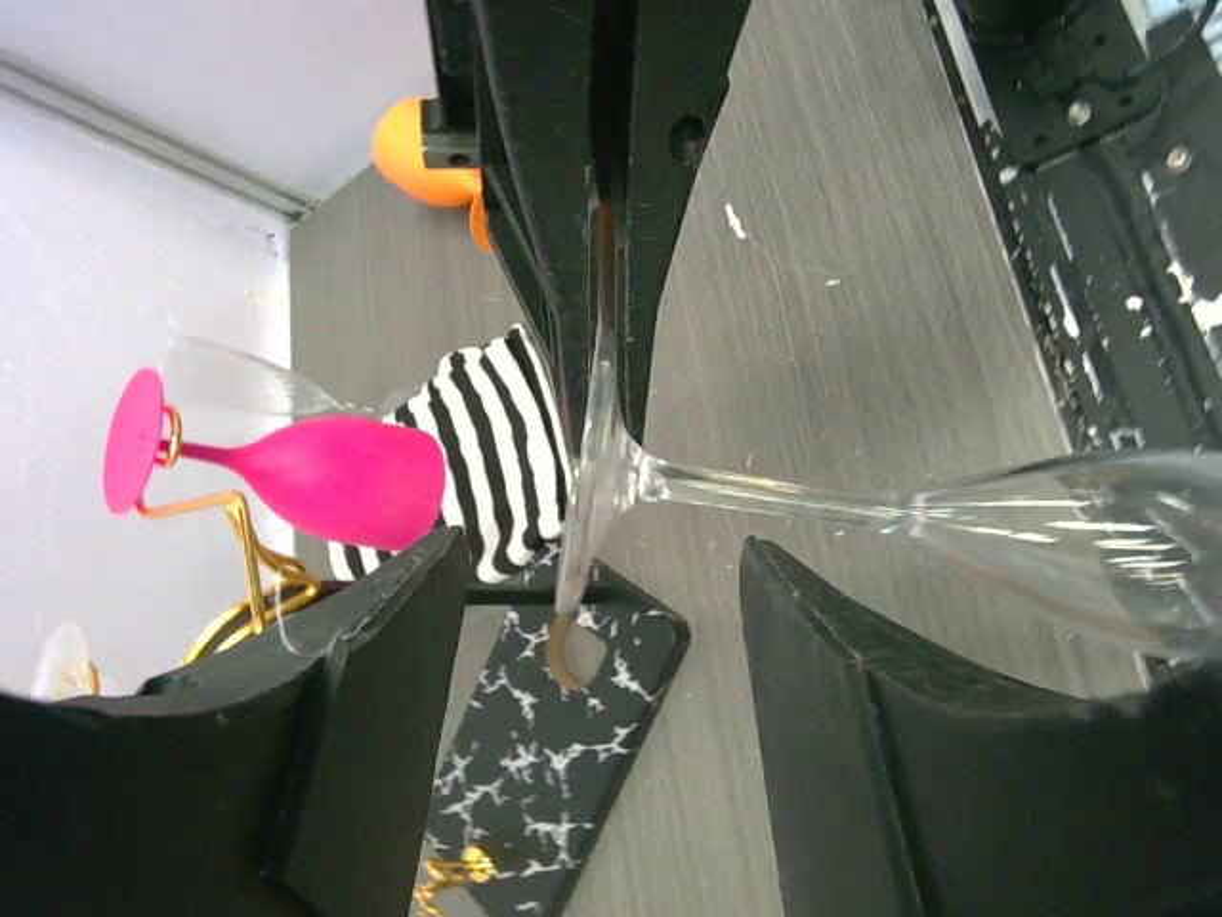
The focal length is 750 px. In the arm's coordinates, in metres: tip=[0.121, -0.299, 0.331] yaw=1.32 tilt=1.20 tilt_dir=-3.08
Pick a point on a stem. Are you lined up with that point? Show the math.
Stem: at (669, 482)
Where the gripper would land if lowered straight down: (972, 593)
Gap right in the image ≈ -0.005 m
Gap up in the image ≈ 0.018 m
Image right, in the arm's axes = (cos(yaw), sin(yaw)) = (cos(1.32), sin(1.32)) = (0.248, 0.969)
Image up, in the arm's axes = (-sin(yaw), cos(yaw)) = (-0.969, 0.248)
Move = gap right · image right + gap up · image up = -0.005 · (0.248, 0.969) + 0.018 · (-0.969, 0.248) = (-0.019, 0.000) m
Goal = tip + move = (0.121, -0.299) + (-0.019, 0.000) = (0.102, -0.299) m
Length of the move = √((-0.019)² + 0.000²) = 0.019 m
Lined up (within 0.02 m)? 0.019 < 0.02, so yes
